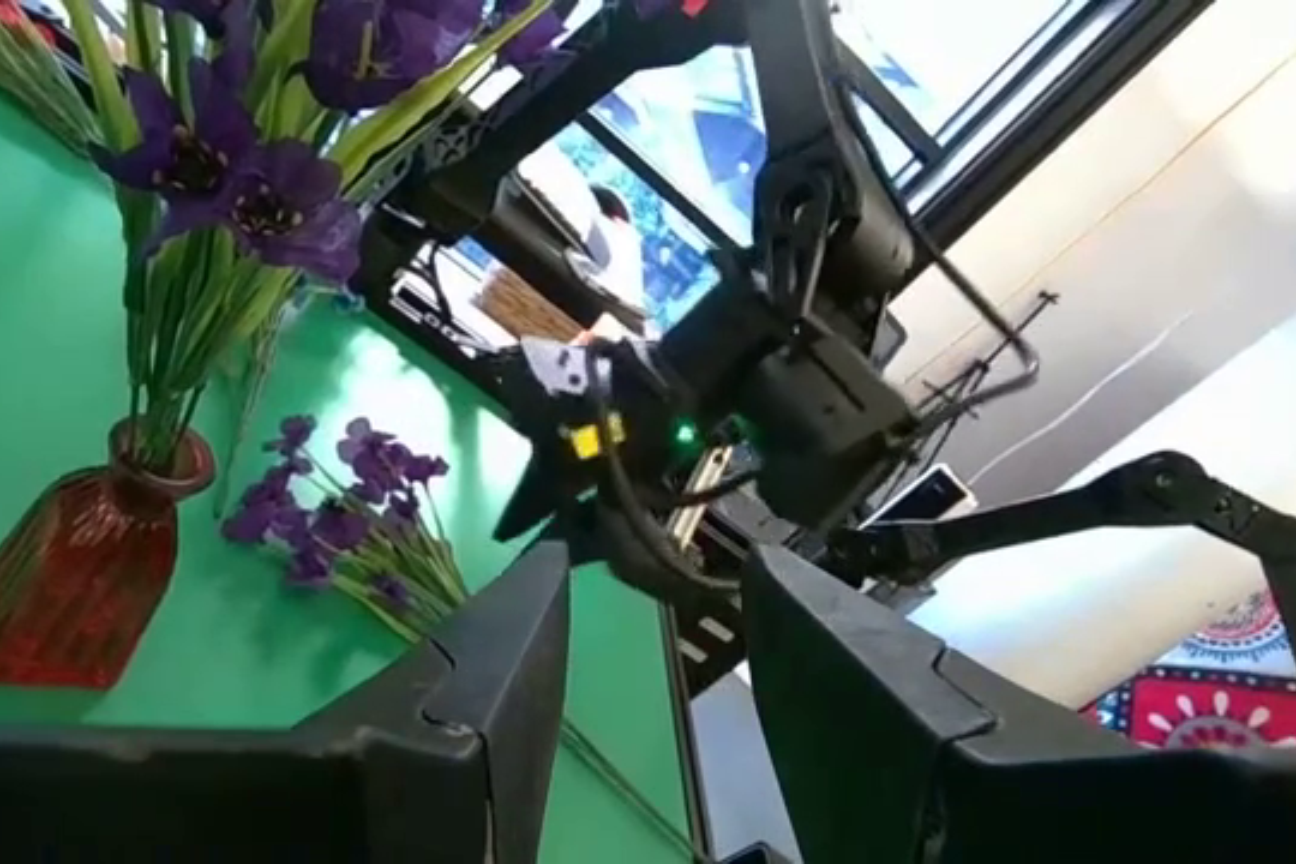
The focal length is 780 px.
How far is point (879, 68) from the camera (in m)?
3.152
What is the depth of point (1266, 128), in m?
2.614
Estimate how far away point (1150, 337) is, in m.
3.031
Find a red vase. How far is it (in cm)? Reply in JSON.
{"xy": [70, 584], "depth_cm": 27.2}
